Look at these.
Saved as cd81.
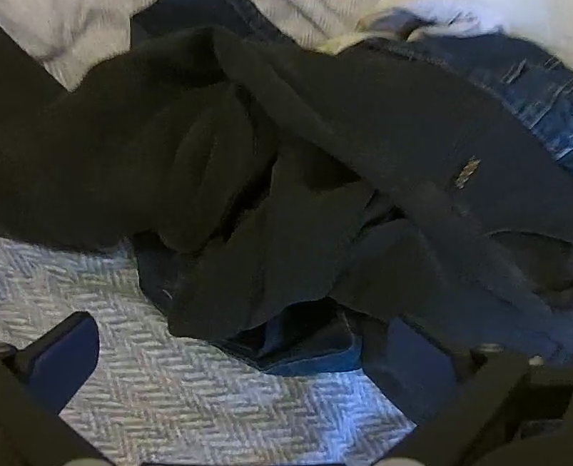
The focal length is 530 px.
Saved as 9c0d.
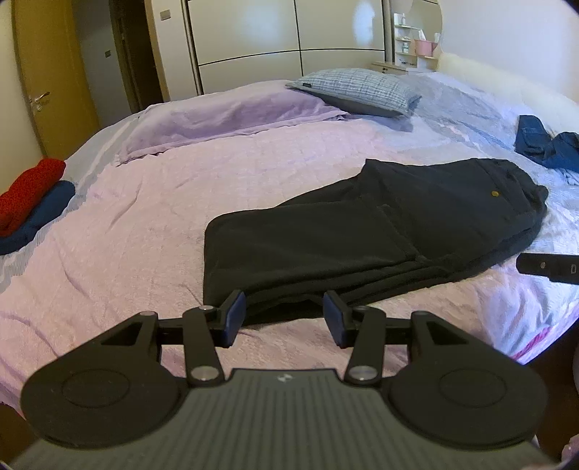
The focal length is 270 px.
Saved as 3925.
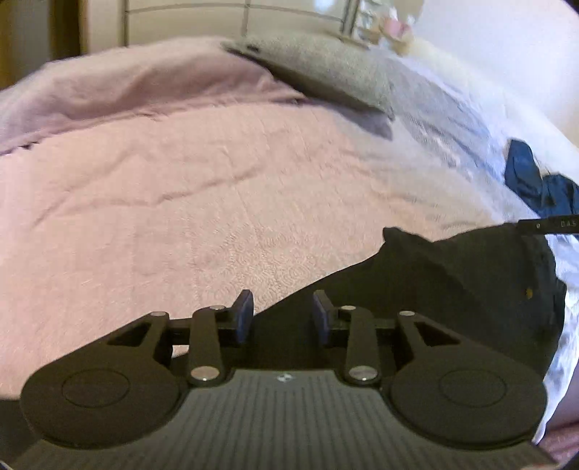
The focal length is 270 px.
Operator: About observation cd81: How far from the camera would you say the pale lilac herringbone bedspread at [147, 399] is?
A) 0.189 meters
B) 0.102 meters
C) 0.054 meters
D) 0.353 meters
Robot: D) 0.353 meters
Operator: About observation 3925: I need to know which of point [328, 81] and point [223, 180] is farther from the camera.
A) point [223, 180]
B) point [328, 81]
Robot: B) point [328, 81]
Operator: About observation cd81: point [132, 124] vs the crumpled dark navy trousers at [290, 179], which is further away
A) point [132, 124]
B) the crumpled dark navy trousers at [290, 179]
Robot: A) point [132, 124]
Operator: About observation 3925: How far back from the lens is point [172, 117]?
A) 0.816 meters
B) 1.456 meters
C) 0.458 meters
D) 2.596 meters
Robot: C) 0.458 meters
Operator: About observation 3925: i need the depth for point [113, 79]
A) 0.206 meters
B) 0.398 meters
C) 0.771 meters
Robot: B) 0.398 meters
